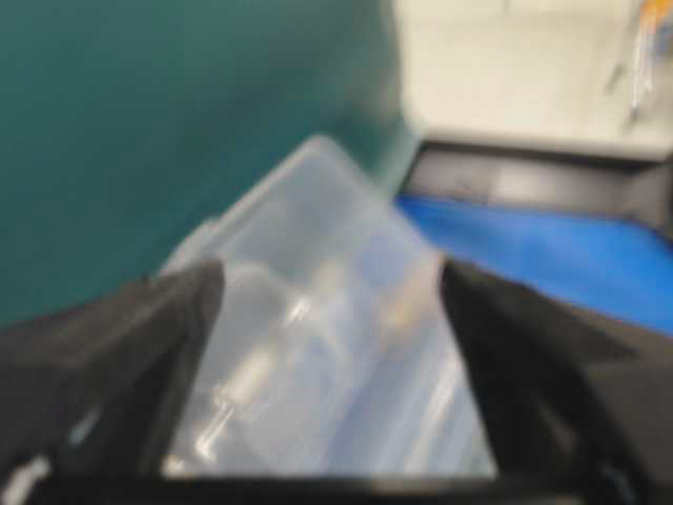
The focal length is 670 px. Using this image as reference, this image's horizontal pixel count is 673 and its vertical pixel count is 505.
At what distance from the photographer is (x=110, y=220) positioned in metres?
0.43

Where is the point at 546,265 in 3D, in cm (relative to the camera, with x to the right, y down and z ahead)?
(22.5, 1.8, 68.0)

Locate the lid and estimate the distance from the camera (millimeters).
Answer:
(327, 348), 535 millimeters

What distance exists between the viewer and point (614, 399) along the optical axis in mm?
88

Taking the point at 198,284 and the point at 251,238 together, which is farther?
the point at 251,238

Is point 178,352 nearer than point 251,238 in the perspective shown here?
Yes

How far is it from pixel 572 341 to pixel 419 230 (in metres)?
0.66

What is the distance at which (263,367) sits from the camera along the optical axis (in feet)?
1.60

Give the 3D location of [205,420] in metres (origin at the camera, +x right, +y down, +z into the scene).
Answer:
(-0.078, 0.113, 0.441)

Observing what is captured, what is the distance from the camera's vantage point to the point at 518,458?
123 mm

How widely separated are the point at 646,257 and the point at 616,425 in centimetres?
64.8

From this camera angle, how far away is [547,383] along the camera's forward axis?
0.335 feet

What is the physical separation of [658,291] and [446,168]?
34.4 cm

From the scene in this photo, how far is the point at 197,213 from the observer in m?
0.51

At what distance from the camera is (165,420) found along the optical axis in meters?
0.13

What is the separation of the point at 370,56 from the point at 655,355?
658 millimetres

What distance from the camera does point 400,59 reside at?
784mm

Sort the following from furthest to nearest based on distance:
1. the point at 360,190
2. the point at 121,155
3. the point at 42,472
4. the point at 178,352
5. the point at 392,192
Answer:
the point at 392,192
the point at 360,190
the point at 121,155
the point at 178,352
the point at 42,472
